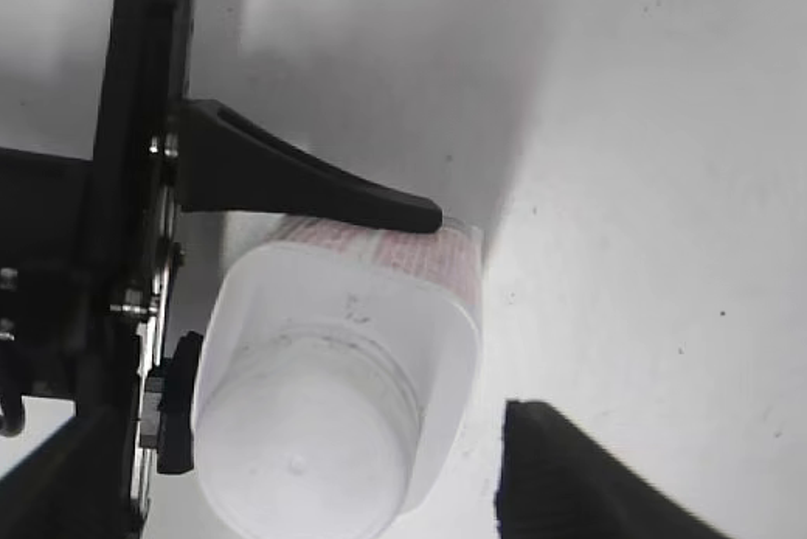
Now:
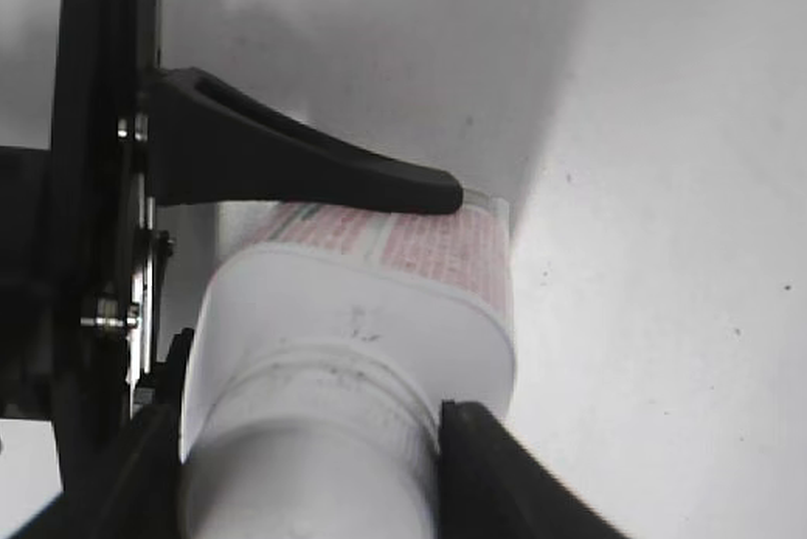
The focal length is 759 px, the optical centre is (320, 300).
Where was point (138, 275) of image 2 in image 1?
[158, 275]
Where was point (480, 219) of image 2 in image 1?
[456, 238]
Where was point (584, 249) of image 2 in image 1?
[546, 274]
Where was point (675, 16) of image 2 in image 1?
[626, 76]
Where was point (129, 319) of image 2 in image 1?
[151, 307]
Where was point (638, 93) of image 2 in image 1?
[594, 140]
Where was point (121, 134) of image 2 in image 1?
[153, 150]
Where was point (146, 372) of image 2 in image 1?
[156, 364]
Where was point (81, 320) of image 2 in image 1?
[110, 307]
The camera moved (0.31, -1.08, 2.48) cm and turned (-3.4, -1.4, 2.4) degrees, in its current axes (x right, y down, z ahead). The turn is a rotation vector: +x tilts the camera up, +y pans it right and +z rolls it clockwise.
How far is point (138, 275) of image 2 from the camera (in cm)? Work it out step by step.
In image 1: (158, 275)
Lens distortion: small
With the camera's turn undone = (158, 275) rotated by (3.4, 1.4, -2.4) degrees = (175, 236)
Shift in y = 236 − 275 = -39 px
Pixels from centre = 236 − 300 = -64 px
Depth = (focal length × move down − pixels from centre × move ahead) / shift = (759 × (-1.08) − (-64) × 2.48) / (-39) = (-819.72 − (-158.72)) / (-39) = -661 / (-39) = 16.9 cm
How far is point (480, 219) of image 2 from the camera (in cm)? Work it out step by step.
In image 1: (456, 238)
Lens distortion: small
With the camera's turn undone = (456, 238) rotated by (3.4, 1.4, -2.4) degrees = (473, 186)
Shift in y = 186 − 219 = -33 px
Pixels from centre = 186 − 300 = -114 px
Depth = (focal length × move down − pixels from centre × move ahead) / shift = (759 × (-1.08) − (-114) × 2.48) / (-33) = (-819.72 − (-282.72)) / (-33) = -537 / (-33) = 16.3 cm
